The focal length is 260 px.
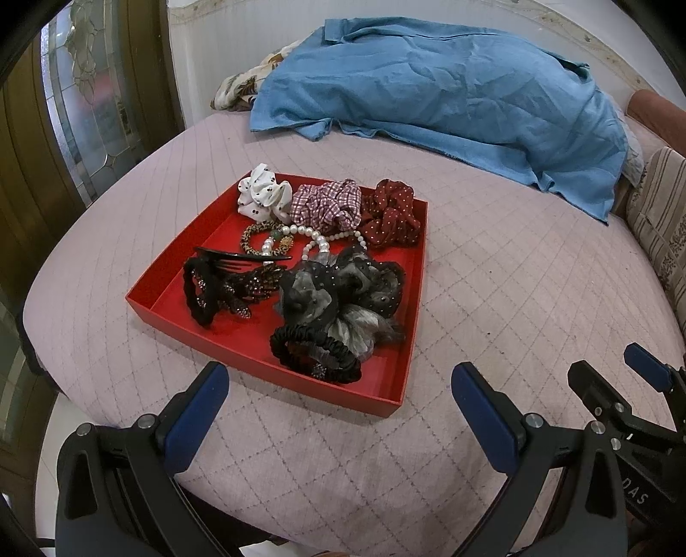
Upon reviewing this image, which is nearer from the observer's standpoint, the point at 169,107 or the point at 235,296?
the point at 235,296

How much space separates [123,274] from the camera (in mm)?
236

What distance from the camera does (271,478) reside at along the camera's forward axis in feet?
0.449

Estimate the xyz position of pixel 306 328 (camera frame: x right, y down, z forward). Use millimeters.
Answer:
(-21, 26, 159)

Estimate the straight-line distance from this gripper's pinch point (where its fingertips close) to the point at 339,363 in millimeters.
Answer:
29

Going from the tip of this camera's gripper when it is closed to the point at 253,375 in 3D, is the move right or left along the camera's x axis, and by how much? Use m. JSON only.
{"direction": "left", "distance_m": 0.064}

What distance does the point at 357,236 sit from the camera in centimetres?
26.1

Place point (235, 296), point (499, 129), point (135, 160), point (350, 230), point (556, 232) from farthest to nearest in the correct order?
point (135, 160) > point (499, 129) > point (556, 232) > point (350, 230) > point (235, 296)

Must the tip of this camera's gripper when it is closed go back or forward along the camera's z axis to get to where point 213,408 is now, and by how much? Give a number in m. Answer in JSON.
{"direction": "back", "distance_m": 0.042}

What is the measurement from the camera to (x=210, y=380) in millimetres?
90

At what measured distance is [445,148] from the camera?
0.476 meters

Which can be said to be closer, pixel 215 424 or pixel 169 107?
pixel 215 424

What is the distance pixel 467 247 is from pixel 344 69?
1.729 feet

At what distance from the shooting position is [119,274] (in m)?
0.237

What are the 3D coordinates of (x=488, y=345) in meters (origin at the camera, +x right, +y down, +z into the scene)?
(0.132, 0.053, 0.205)

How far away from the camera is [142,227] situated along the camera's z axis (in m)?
0.296

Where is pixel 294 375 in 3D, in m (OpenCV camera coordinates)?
(-0.028, 0.052, 0.148)

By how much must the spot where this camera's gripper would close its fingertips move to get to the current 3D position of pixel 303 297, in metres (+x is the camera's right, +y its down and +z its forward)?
(-0.025, -0.028, 0.044)

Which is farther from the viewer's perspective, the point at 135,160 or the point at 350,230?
the point at 135,160

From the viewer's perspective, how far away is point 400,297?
0.634ft

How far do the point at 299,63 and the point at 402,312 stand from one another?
70.5cm

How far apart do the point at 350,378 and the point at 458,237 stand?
0.751ft

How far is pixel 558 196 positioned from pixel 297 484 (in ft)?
2.270

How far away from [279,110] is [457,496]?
2.369ft

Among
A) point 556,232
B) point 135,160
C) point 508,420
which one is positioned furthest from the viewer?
point 135,160

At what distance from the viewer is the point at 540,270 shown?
0.899 ft

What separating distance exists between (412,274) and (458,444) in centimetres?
15.9
